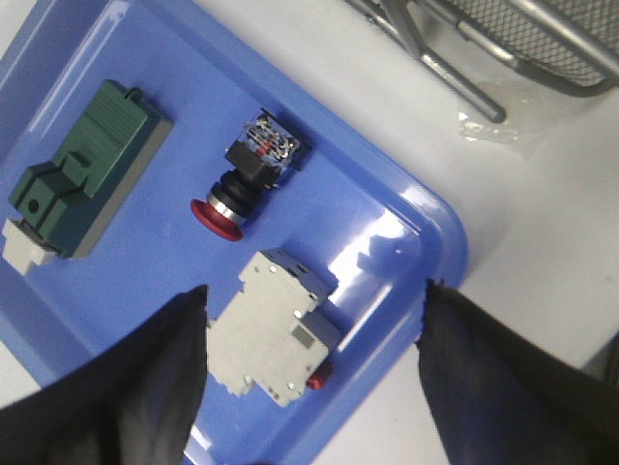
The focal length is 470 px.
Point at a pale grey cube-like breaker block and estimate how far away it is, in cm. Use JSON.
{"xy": [276, 328], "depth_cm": 26.8}
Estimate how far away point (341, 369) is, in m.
0.28
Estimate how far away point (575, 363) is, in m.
0.26
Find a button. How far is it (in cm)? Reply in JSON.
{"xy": [248, 175], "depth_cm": 28.1}
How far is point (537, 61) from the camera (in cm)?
21.5
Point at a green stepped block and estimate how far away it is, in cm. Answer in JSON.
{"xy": [83, 175], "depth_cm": 31.3}
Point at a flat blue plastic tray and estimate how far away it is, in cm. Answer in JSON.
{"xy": [406, 218], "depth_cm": 27.9}
